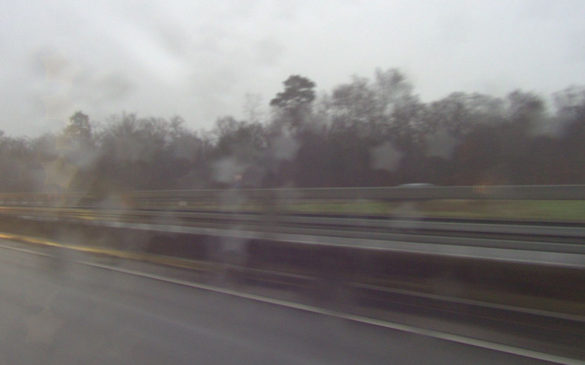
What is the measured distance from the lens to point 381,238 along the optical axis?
687 cm

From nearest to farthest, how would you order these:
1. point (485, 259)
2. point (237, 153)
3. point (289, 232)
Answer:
point (485, 259) → point (289, 232) → point (237, 153)

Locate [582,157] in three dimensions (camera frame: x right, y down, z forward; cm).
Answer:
(350, -30, 558)

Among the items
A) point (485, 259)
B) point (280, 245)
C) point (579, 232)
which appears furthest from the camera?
point (280, 245)

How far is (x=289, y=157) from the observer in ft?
197

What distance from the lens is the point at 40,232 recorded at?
13454 millimetres

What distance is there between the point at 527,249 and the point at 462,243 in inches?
30.5

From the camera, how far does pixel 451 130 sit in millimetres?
6561

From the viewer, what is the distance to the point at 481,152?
20.4 feet

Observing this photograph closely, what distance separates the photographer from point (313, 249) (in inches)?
340

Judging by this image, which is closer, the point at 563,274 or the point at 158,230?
the point at 563,274

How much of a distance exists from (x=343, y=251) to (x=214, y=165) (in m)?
47.1

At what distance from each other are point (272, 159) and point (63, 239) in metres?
59.1

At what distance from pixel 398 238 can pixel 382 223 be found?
0.33 metres

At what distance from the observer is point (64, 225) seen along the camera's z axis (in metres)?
14.1

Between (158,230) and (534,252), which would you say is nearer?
(534,252)

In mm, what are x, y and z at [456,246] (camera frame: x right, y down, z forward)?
(2303, 872, 6340)

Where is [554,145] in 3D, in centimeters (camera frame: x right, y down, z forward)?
(327, -44, 573)

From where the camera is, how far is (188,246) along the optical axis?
9163mm

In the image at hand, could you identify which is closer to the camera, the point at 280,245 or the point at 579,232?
the point at 579,232

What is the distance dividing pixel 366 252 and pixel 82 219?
8.86 meters

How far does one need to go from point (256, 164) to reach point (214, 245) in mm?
47335

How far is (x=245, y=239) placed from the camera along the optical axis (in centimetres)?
968
